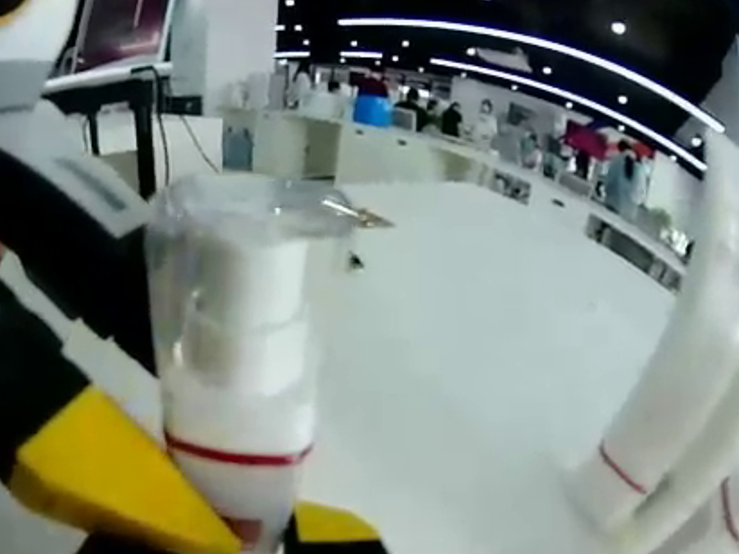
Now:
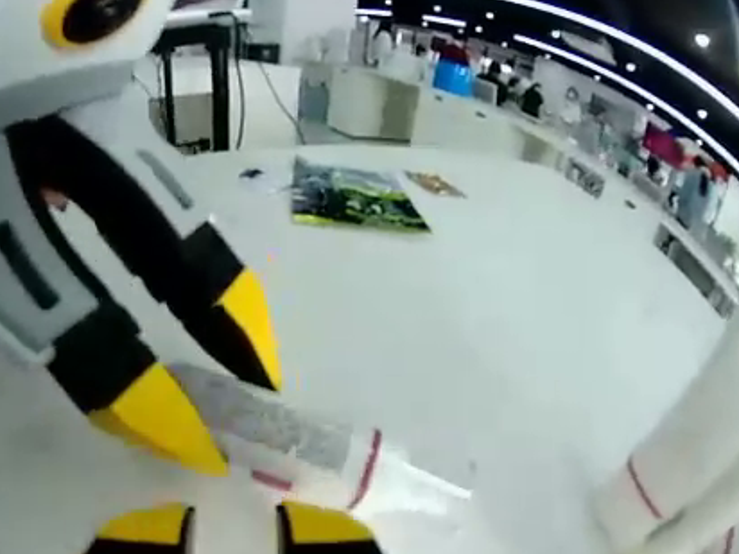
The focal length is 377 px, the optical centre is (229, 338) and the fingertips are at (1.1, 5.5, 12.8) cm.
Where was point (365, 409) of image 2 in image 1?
[322, 433]
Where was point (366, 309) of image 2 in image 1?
[310, 345]
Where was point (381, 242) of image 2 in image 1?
[316, 279]
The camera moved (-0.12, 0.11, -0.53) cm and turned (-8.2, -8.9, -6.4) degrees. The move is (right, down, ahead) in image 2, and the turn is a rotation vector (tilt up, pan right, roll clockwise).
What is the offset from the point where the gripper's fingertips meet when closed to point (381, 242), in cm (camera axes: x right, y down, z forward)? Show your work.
In image 1: (316, 279)
Lens distortion: too large to triangulate
Estimated depth ≈ 26.8 cm
Right of the camera ≈ 11.7 cm
Down from the camera ≈ -7.4 cm
Offset = (right, down, depth) − fingertips = (11.7, -7.4, 26.8) − (1.1, 5.5, 12.8) = (10.6, -12.9, 14.0) cm
Between the fingers? no
